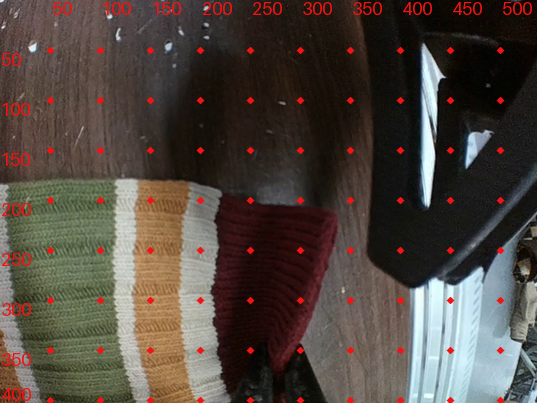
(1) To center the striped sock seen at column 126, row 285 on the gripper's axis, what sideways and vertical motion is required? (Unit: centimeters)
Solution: 4.4 centimeters to the left, 3.7 centimeters up
